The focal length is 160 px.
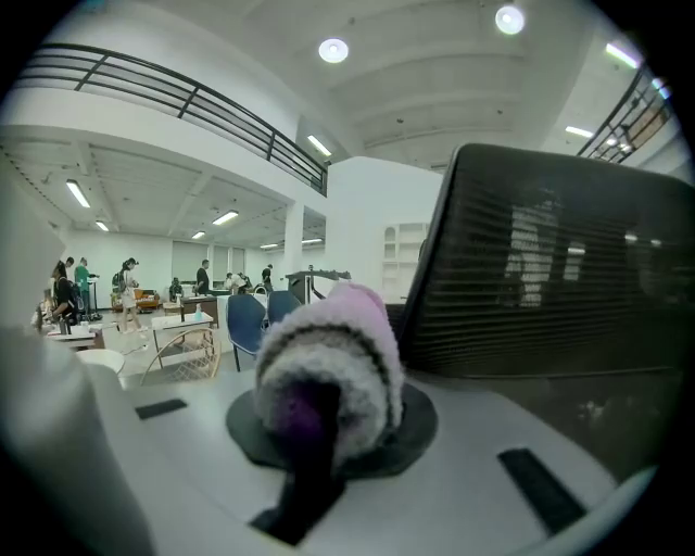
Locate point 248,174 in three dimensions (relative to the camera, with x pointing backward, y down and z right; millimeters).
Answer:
(-1855, -1413, -1254)

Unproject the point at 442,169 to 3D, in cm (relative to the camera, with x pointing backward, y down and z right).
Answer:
(-520.8, -427.6, 406.0)

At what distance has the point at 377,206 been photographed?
108.09 inches

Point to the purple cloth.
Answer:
[331, 343]

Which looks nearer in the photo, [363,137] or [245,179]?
[245,179]

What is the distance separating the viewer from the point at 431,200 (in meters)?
2.300

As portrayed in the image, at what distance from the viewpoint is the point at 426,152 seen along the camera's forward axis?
482.9 cm

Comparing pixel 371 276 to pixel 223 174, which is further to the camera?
pixel 371 276

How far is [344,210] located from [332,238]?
605 millimetres

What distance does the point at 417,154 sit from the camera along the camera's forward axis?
5.052m

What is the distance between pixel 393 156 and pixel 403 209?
471.3 centimetres

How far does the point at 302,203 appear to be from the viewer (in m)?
2.797

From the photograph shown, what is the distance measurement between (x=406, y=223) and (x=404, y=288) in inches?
41.13

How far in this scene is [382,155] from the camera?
5433mm

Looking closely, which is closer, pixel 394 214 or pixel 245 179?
pixel 245 179

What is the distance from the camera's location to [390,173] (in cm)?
262.7

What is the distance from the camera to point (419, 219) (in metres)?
2.394

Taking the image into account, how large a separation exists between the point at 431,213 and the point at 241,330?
2948 millimetres
